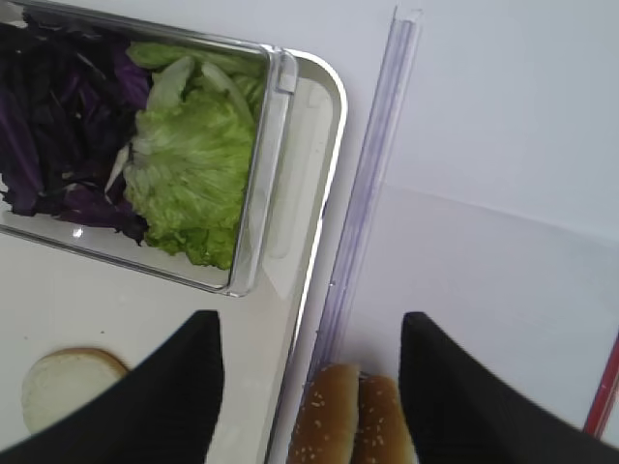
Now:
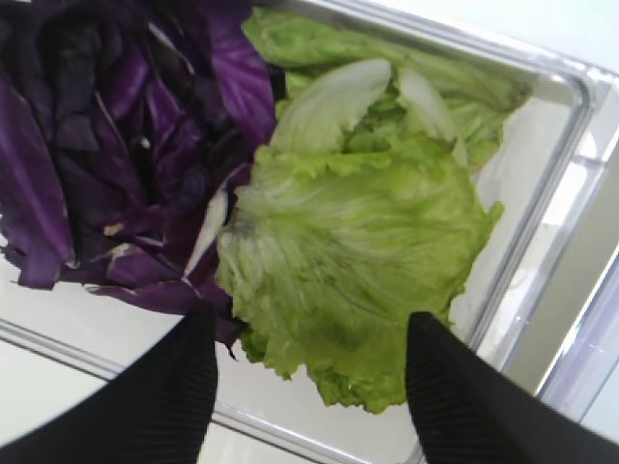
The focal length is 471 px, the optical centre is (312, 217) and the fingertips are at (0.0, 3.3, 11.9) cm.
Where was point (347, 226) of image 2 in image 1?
[191, 151]
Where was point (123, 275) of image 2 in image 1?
[73, 202]
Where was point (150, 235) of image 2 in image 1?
[88, 180]
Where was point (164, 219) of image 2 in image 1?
[94, 165]
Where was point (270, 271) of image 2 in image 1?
[153, 184]
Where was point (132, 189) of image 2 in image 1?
[74, 145]
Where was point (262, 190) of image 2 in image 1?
[145, 138]
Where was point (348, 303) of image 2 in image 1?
[195, 195]
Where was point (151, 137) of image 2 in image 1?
[82, 113]
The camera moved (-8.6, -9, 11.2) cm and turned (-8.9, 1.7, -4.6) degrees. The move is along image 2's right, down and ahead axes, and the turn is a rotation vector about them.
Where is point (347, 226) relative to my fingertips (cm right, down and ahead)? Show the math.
Match in image 1: (191, 151)
Lens distortion: small
With the camera's turn undone = (191, 151) rotated by (8.9, -1.7, 4.6) degrees = (180, 63)
Shift in x = 180 - 347 = -167 px
Pixels from centre = 180 - 312 = -132 px
Depth = (focal length * move right - pixels from centre * move ahead) / shift = (471 * (-8.6) - (-132) * 11.2) / (-167) = (-4050.6 - (-1478.4)) / (-167) = -2572.2 / (-167) = 15.4 cm
Right of the camera = (x - centre x) * depth / focal length = (347 - 312) * 15.4 / 471 = 1.1 cm
Down from the camera = (y - centre y) * depth / focal length = (226 - 217) * 15.4 / 471 = 0.3 cm
Offset = (right, down, depth) - fingertips = (1.1, 0.3, 15.4) - (0.0, 3.3, 11.9) = (1.1, -3.0, 3.5) cm
Between the fingers? no
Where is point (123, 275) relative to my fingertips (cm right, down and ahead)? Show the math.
Match in image 1: (73, 202)
Lens distortion: small
With the camera's turn undone = (73, 202) rotated by (8.9, -1.7, 4.6) degrees = (55, 106)
Shift in y = 106 - 275 = -169 px
Pixels from centre = 106 - 217 = -111 px
Depth = (focal length * move down - pixels from centre * move ahead) / shift = (471 * (-9) - (-111) * 11.2) / (-169) = (-4239 - (-1243.2)) / (-169) = -2995.8 / (-169) = 17.7 cm
Right of the camera = (x - centre x) * depth / focal length = (123 - 312) * 17.7 / 471 = -7.1 cm
Down from the camera = (y - centre y) * depth / focal length = (275 - 217) * 17.7 / 471 = 2.2 cm
Offset = (right, down, depth) - fingertips = (-7.1, 2.2, 17.7) - (0.0, 3.3, 11.9) = (-7.1, -1.1, 5.8) cm
Between the fingers? no
